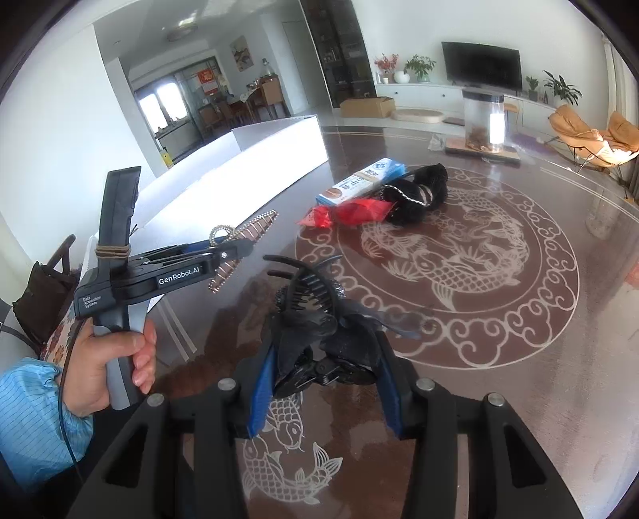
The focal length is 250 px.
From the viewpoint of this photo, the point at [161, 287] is 146 millimetres away.
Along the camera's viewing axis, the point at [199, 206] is 311 millimetres out.
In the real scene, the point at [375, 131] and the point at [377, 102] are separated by 2455 millimetres, point to point.
